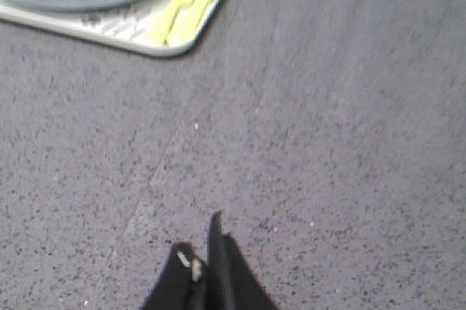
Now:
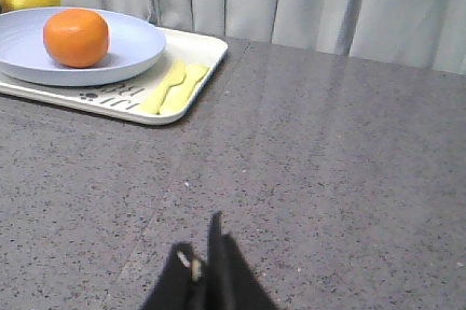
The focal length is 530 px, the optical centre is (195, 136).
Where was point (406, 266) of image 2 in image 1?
[424, 219]
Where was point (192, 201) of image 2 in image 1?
[201, 146]
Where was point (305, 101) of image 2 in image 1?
[326, 25]
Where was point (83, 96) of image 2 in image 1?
[85, 21]
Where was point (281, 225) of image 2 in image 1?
[294, 173]
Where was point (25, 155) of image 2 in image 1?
[24, 92]
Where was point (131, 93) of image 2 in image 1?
[136, 15]
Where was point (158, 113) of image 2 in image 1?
[165, 42]
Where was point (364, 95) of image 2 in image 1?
[389, 16]
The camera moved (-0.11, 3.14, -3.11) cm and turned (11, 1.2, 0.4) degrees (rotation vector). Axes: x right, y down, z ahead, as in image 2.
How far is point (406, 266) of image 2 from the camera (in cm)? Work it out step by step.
Match in image 1: (424, 219)
Lens distortion: small
Without the rotation = (424, 219) rotated by (-11, -1.2, -0.4) degrees = (423, 325)
Shift in y = 325 − 266 = 59 px
Pixels from centre = 325 − 136 = 189 px
Depth = (focal length × move down − pixels from centre × move ahead) ÷ shift = (530 × 3.14 − 189 × (-3.11)) ÷ 59 = (1664.2 − (-587.79)) ÷ 59 = 2251.99 ÷ 59 = 38.2 cm
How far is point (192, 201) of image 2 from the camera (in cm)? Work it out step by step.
Match in image 1: (201, 146)
Lens distortion: small
Without the rotation = (201, 146) rotated by (-11, -1.2, -0.4) degrees = (190, 249)
Shift in y = 249 − 201 = 48 px
Pixels from centre = 249 − 136 = 113 px
Depth = (focal length × move down − pixels from centre × move ahead) ÷ shift = (530 × 3.14 − 113 × (-3.11)) ÷ 48 = (1664.2 − (-351.43)) ÷ 48 = 2015.63 ÷ 48 = 42.0 cm
